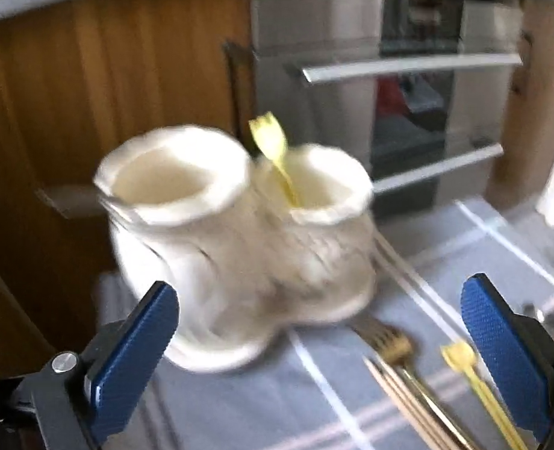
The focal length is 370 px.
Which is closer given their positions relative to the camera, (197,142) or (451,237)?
(197,142)

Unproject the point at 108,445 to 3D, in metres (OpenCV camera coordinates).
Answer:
(-0.124, 0.160, 0.212)

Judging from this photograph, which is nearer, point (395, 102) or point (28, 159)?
point (28, 159)

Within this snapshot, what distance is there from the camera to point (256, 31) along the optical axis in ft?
1.393

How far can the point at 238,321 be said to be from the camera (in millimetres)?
225

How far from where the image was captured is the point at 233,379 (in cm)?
25.8

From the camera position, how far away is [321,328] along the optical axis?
0.289 metres

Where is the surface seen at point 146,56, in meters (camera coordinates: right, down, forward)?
(-0.163, -0.195, 0.394)

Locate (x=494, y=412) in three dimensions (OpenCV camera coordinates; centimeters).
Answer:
(14.8, 14.0, 20.7)

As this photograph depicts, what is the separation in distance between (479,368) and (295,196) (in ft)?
0.645

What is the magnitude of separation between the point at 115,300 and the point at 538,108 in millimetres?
1016

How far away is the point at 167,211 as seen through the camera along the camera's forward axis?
167mm

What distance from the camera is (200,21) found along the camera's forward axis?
0.393 m

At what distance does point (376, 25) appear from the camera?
1.567 feet

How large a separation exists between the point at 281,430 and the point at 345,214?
152 millimetres

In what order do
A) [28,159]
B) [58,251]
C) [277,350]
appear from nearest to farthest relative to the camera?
[277,350]
[28,159]
[58,251]

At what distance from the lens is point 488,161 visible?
31.05 inches

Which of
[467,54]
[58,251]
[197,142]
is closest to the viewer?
[197,142]

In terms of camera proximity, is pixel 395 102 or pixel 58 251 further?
pixel 395 102

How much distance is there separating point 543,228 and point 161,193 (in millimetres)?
1291

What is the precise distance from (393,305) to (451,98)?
1.656 ft

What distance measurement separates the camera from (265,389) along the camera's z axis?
25.1cm

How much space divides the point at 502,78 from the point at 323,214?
0.697 meters
